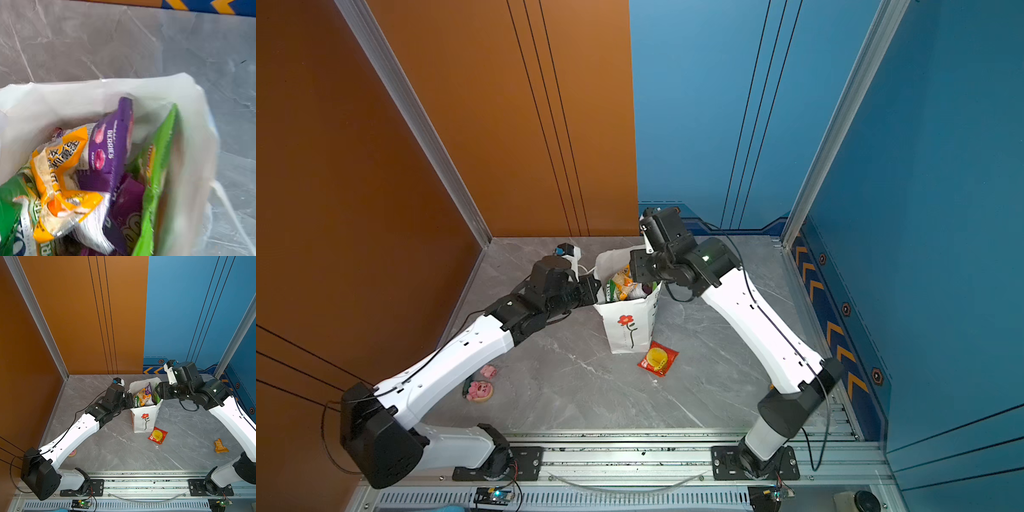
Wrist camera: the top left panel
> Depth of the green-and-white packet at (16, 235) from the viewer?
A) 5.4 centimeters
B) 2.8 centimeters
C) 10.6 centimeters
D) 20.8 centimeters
D
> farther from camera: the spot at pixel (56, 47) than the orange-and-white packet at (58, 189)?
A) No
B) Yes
B
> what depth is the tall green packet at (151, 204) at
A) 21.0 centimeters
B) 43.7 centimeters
A
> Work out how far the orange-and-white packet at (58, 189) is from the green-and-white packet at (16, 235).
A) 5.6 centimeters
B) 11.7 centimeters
A
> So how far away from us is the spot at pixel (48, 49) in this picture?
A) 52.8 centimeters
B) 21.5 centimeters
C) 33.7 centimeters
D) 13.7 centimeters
A
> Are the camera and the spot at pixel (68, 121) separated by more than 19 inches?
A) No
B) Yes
A
